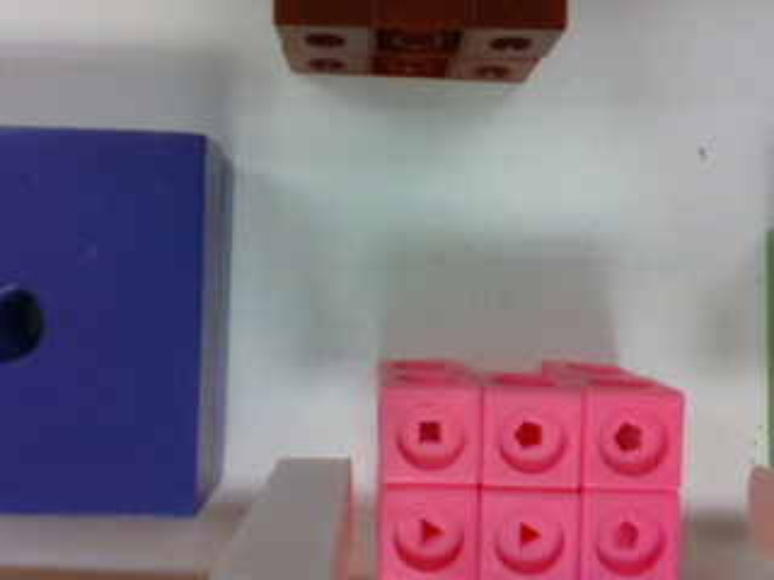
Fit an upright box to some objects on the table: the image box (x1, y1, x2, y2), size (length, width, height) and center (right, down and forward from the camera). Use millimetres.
- pink cube block: [377, 362, 481, 486]; [20, 19, 39]; [8, 27, 163] mm

